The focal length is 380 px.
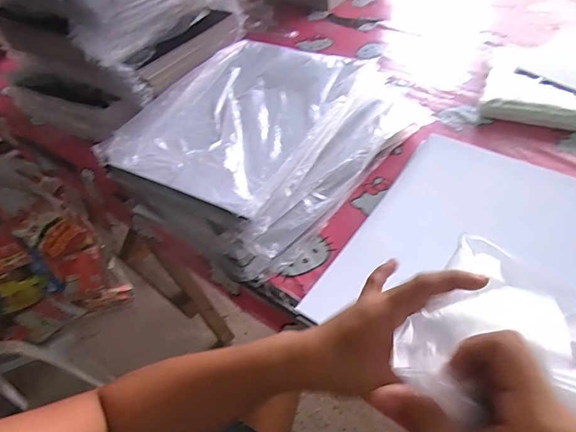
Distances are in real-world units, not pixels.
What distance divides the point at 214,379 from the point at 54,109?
682 millimetres

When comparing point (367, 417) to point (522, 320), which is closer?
point (522, 320)

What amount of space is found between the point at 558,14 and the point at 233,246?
933mm

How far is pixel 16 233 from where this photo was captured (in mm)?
943

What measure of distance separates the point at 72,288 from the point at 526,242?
1.051 m

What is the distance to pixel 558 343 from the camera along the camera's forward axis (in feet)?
0.704

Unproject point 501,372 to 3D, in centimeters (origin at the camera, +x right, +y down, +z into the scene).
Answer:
(10.2, 7.5, 18.3)

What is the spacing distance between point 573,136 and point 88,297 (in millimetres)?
1161

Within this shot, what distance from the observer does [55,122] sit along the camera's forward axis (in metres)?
0.755

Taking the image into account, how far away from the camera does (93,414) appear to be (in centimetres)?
30.9

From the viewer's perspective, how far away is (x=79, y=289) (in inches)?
40.74

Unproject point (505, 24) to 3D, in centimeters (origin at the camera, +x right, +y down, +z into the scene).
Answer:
(49.5, -43.6, 86.6)

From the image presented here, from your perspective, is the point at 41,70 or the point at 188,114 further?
the point at 41,70

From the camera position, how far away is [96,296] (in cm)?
106.9

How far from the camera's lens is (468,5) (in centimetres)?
163.9

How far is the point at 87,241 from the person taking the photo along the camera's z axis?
3.455 ft

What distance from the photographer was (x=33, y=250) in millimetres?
935

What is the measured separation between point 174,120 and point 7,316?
2.562 ft

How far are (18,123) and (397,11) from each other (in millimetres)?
1667

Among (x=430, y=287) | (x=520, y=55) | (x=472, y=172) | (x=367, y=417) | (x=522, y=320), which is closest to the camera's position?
(x=522, y=320)

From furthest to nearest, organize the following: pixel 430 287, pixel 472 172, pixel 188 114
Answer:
pixel 188 114, pixel 472 172, pixel 430 287

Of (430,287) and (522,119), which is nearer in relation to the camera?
(430,287)

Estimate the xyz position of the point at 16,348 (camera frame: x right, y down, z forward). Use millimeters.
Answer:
(-679, 332, 942)
